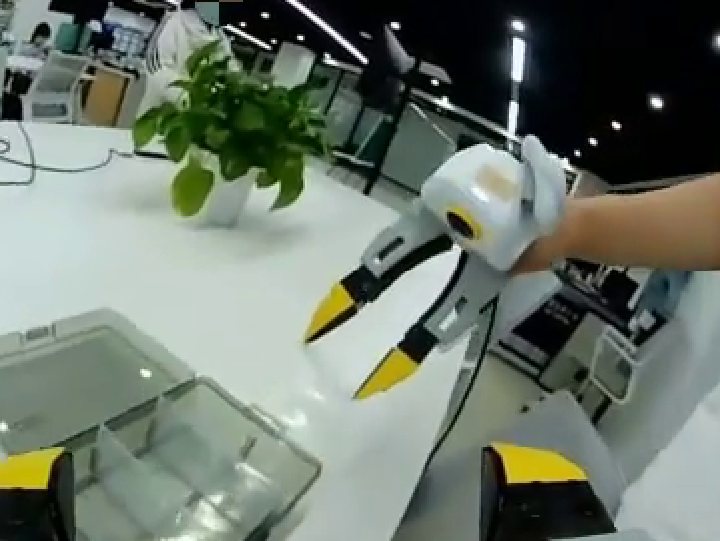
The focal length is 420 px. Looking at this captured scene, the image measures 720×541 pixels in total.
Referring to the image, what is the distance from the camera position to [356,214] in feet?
4.721

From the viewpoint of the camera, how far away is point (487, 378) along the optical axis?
2602 millimetres

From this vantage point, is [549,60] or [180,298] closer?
[180,298]

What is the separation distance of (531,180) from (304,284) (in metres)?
0.494

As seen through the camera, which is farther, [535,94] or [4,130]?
[535,94]

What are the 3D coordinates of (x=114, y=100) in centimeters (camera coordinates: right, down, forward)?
(-259.5, -189.9, 375.8)

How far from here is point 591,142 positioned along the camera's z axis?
5128 mm

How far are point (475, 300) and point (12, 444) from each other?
0.312 metres

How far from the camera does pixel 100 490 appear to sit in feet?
0.676

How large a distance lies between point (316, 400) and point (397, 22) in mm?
5159

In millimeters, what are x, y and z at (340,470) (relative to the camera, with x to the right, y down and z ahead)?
(-11, 176, 343)

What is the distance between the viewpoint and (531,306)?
1.106 m

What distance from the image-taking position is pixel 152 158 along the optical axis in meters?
0.971

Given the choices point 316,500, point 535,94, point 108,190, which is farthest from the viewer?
point 535,94

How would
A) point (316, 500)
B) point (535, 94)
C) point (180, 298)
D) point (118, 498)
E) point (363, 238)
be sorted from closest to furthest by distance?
point (118, 498) → point (316, 500) → point (180, 298) → point (363, 238) → point (535, 94)

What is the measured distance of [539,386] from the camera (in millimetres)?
2898

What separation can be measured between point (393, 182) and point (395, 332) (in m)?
5.305

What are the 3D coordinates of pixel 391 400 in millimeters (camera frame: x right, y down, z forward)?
(42, 153, 487)

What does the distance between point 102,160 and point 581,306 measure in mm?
2963

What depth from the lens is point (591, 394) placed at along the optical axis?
2.639 meters

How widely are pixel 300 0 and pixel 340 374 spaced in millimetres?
5419

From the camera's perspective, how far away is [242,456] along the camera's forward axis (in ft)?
0.965

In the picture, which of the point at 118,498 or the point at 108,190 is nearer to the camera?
the point at 118,498
